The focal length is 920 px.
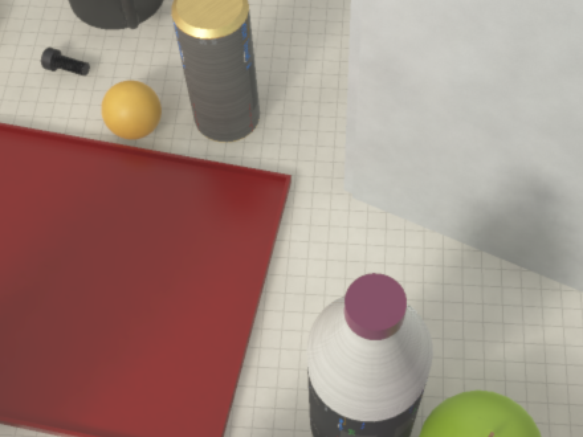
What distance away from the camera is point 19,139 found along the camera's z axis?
73.7 cm

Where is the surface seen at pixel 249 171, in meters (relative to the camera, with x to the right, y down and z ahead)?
(-0.032, -0.036, 0.709)

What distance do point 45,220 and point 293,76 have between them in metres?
0.231

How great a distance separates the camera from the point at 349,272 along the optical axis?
0.675 metres

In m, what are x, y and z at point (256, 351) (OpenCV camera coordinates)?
(-0.025, 0.094, 0.647)

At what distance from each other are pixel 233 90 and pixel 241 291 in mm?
147

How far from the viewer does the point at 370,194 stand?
2.256 feet

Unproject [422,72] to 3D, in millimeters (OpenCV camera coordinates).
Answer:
(77, -87, 541)

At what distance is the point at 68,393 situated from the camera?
0.634 m

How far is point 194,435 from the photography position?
0.617 meters

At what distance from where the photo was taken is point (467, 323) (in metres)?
0.652

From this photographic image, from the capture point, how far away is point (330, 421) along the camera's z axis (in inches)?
20.47

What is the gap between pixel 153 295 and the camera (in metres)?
0.667

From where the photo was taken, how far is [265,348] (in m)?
0.648
